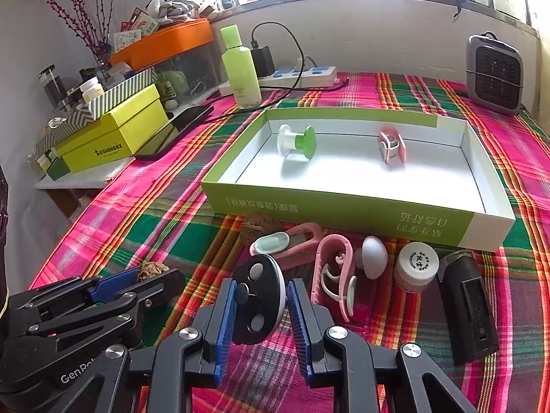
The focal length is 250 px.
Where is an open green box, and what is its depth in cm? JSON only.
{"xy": [345, 205], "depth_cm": 15.4}
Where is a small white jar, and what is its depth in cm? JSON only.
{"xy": [417, 266], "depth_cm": 12.0}
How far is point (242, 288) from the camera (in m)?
0.12
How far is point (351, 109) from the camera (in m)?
0.24
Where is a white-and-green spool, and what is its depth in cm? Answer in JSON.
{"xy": [296, 142], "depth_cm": 23.6}
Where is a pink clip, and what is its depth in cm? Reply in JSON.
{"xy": [392, 145], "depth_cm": 21.1}
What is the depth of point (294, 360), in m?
0.12
